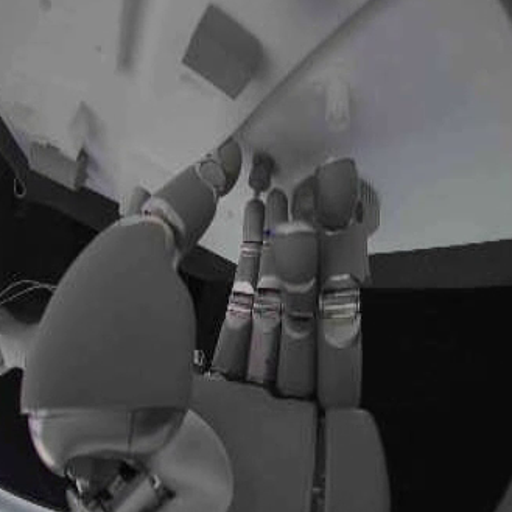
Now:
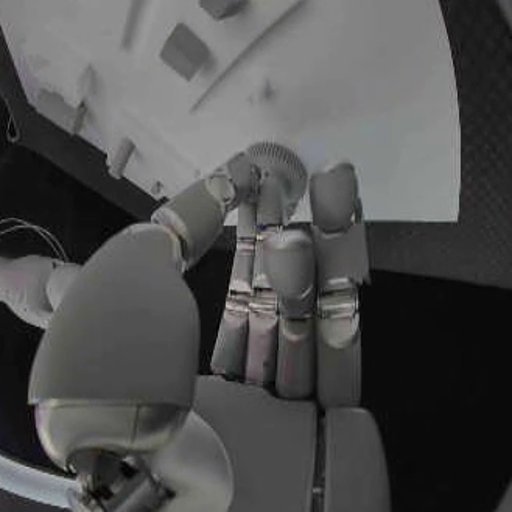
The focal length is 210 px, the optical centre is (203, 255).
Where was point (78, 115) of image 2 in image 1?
[79, 167]
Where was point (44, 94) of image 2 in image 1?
[36, 148]
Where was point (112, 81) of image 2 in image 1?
[114, 119]
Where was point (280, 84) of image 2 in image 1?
[363, 93]
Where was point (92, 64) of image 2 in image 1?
[85, 101]
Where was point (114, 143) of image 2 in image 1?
[125, 195]
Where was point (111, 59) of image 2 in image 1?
[108, 90]
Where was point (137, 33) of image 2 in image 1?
[140, 42]
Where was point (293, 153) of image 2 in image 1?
[366, 182]
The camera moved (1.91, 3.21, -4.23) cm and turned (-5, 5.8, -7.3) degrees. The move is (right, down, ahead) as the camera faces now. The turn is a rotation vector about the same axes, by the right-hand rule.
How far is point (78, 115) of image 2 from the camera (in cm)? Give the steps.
In image 1: (79, 167)
Lens distortion: too large to triangulate
Depth ≈ 20.2 cm
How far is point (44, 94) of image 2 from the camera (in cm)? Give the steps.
In image 1: (36, 148)
Lens distortion: too large to triangulate
Depth ≈ 17.5 cm
